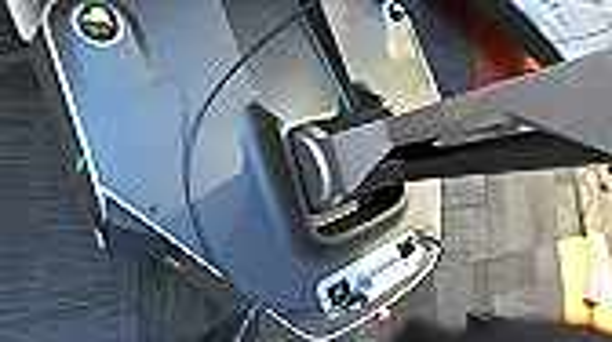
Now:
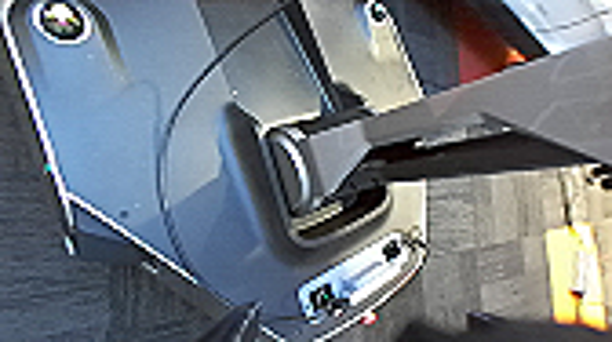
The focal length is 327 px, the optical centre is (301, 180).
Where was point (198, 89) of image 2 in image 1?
[223, 89]
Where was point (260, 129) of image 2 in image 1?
[282, 127]
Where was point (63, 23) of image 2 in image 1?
[100, 26]
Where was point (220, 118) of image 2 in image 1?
[243, 117]
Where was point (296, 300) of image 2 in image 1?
[315, 295]
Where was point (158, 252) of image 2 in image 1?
[184, 245]
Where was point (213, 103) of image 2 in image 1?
[237, 103]
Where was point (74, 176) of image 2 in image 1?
[109, 173]
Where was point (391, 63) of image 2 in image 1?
[409, 63]
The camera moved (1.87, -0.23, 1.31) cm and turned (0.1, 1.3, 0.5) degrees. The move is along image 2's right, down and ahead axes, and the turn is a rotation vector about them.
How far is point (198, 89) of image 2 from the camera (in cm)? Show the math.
Same point in image 1: (223, 89)
Lens distortion: small
With the camera's turn undone = (223, 89) rotated by (-0.1, -1.3, -0.5) degrees = (214, 90)
Disparity in x = 214 - 198 = 16 px
Pixels from centre = 214 - 301 = -87 px
Depth = (focal length * move right - pixels from centre * move ahead) / disparity = (327 * 1.87 - (-87) * 1.31) / 16 = (611.49 - (-113.97)) / 16 = 725.46 / 16 = 45.3 cm
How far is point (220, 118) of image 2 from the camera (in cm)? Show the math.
Same point in image 1: (243, 117)
Lens distortion: small
With the camera's turn undone = (243, 117) rotated by (-0.1, -1.3, -0.5) degrees = (235, 118)
Disparity in x = 235 - 220 = 15 px
Pixels from centre = 235 - 301 = -66 px
Depth = (focal length * move right - pixels from centre * move ahead) / disparity = (327 * 1.87 - (-66) * 1.31) / 15 = (611.49 - (-86.46)) / 15 = 697.95 / 15 = 46.5 cm
